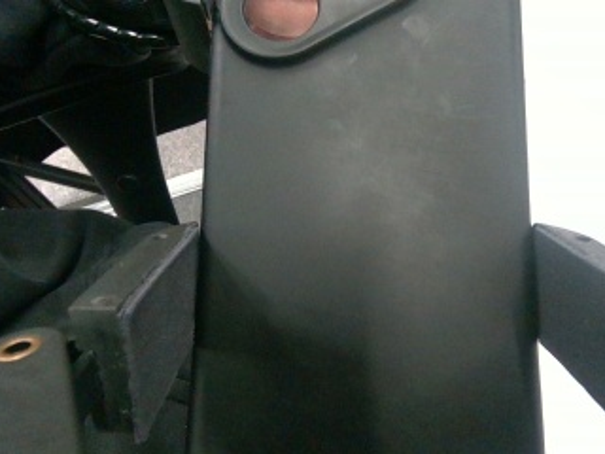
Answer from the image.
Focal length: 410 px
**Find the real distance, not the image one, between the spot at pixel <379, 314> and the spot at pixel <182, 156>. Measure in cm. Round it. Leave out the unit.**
150

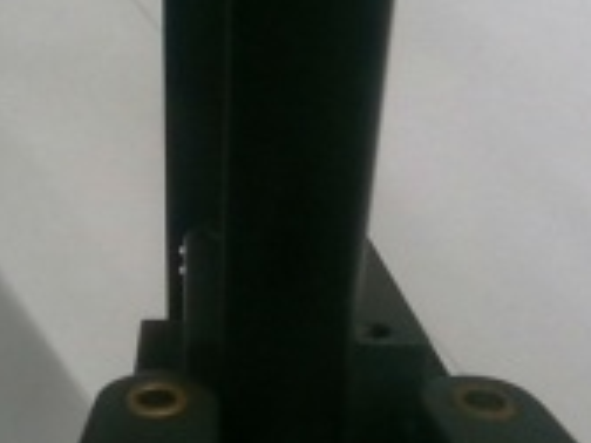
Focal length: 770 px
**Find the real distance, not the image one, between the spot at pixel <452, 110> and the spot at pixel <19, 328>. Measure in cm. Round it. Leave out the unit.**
16

